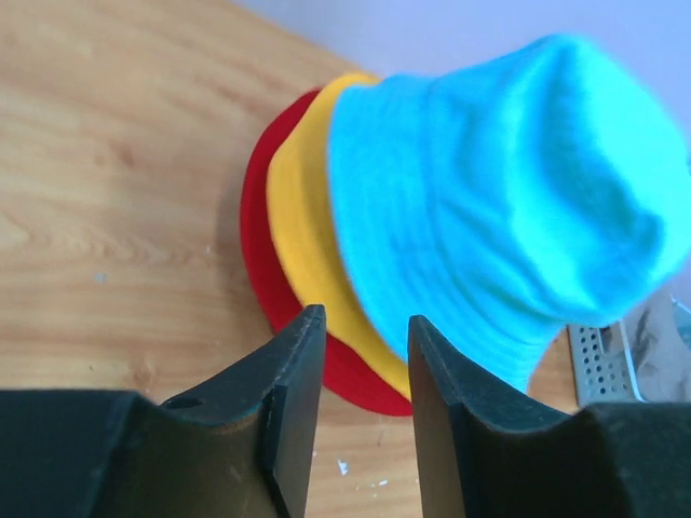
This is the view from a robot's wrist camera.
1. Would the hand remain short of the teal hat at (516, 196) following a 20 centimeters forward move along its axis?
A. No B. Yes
A
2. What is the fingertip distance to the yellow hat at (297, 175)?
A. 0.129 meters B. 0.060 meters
A
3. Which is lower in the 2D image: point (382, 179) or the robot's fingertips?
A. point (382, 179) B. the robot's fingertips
B
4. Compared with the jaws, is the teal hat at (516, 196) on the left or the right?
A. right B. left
A
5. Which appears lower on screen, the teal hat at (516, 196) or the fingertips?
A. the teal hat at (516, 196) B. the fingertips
B
